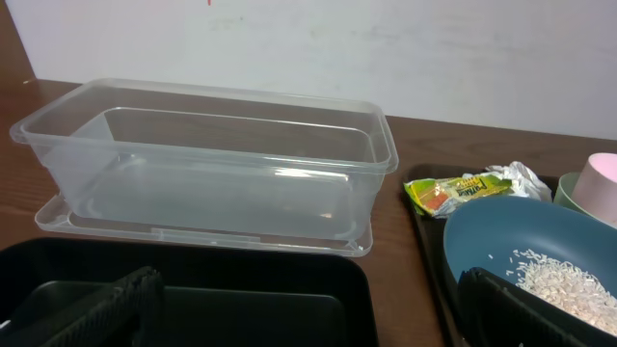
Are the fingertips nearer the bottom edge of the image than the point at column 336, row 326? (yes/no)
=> No
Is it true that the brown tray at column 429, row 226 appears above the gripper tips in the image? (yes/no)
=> Yes
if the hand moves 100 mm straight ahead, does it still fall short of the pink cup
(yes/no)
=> Yes
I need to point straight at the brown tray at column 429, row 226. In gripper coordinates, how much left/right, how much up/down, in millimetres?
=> Right by 131 mm; down by 132 mm
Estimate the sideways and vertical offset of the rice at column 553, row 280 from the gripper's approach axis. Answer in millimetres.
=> Right by 229 mm; down by 145 mm
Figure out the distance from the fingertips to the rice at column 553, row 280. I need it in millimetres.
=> 309 mm
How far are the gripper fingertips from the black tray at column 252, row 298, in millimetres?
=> 182 mm
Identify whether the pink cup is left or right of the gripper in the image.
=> Right
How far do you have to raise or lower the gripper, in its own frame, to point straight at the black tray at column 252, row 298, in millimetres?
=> Down by 133 mm
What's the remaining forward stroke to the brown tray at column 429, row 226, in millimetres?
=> 214 mm
